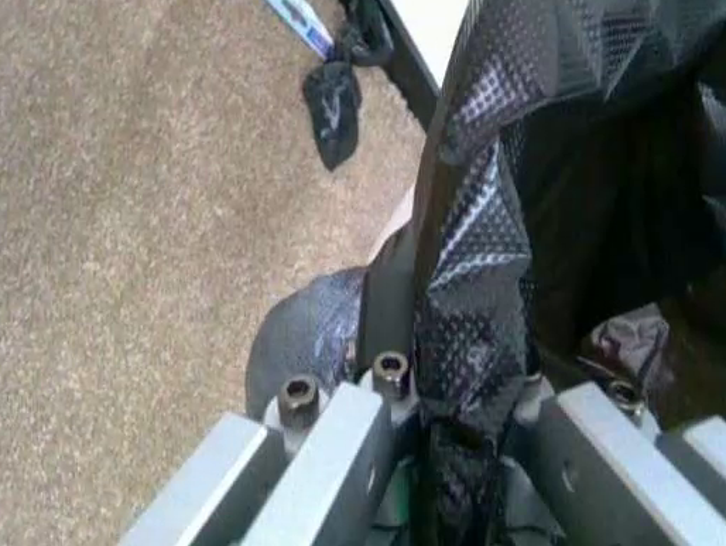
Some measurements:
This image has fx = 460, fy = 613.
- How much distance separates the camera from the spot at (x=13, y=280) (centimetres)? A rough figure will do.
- 30 cm
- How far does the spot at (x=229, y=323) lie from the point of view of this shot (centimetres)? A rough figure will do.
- 41 cm
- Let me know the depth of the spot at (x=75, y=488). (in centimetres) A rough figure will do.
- 33 cm
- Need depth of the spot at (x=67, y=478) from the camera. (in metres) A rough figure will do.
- 0.32 m
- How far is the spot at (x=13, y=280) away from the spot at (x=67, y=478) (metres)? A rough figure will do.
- 0.11 m
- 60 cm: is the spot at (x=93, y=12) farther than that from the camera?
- No
